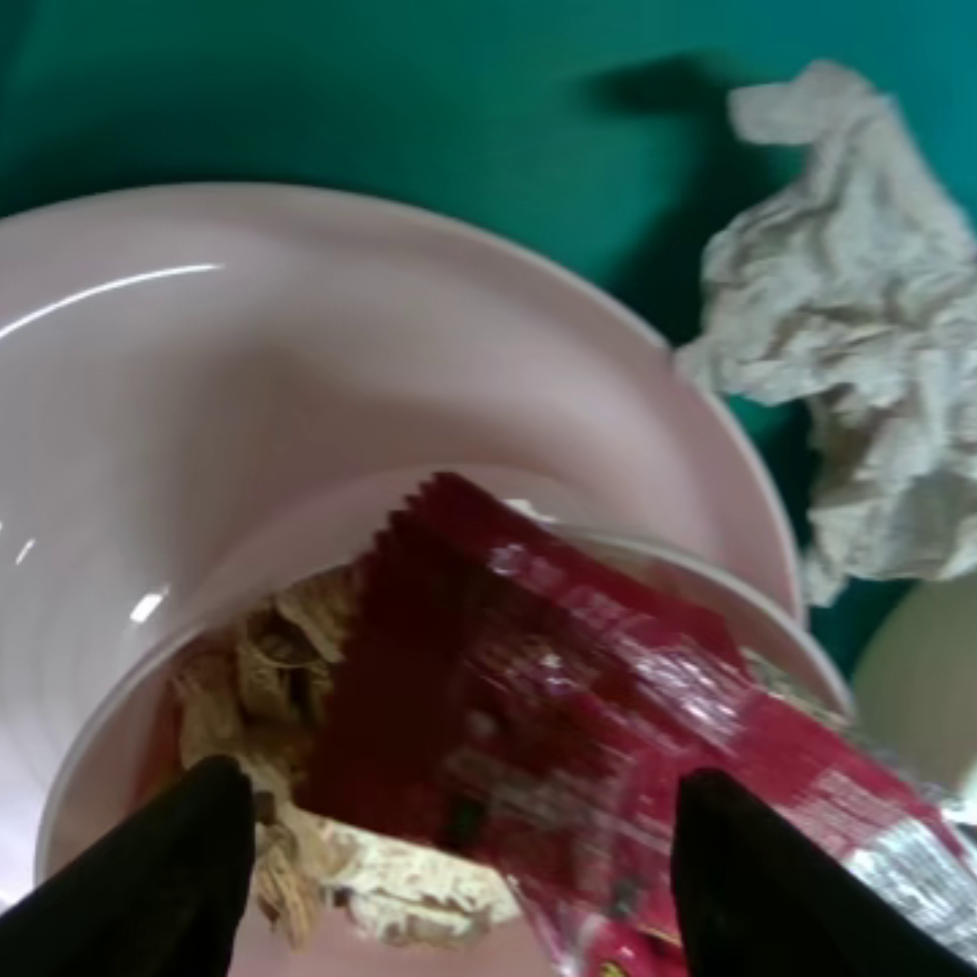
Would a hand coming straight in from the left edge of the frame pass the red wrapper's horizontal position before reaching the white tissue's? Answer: yes
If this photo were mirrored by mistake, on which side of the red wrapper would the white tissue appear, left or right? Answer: left
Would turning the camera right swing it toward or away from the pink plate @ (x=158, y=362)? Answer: away from
